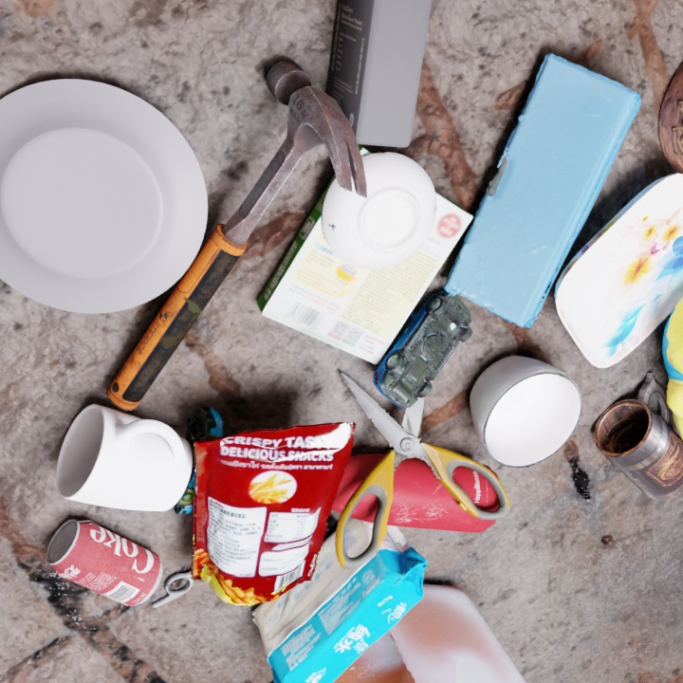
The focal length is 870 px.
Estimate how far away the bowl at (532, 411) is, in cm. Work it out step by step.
Edges: (470, 408), (581, 408)
Physical size across the view ≈ 11.6 cm
Size in the image = 581 - 470 = 111 px
Depth = focal length * physical size / size in the image = 870 * 11.6 / 111 = 90.9 cm
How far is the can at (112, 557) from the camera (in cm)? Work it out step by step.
Edges: (51, 537), (156, 589)
Physical size across the view ≈ 10.8 cm
Size in the image = sqrt((156 - 51)^2 + (589 - 537)^2) = 117 px
Depth = focal length * physical size / size in the image = 870 * 10.8 / 117 = 80.3 cm
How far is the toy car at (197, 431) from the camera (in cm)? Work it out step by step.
Edges: (206, 406), (190, 514)
Physical size across the view ≈ 10.0 cm
Size in the image = sqrt((206 - 190)^2 + (514 - 406)^2) = 109 px
Depth = focal length * physical size / size in the image = 870 * 10.0 / 109 = 79.8 cm
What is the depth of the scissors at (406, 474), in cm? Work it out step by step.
Edges: (340, 505), (508, 505)
Physical size across the view ≈ 16.4 cm
Size in the image = 508 - 340 = 168 px
Depth = focal length * physical size / size in the image = 870 * 16.4 / 168 = 84.9 cm
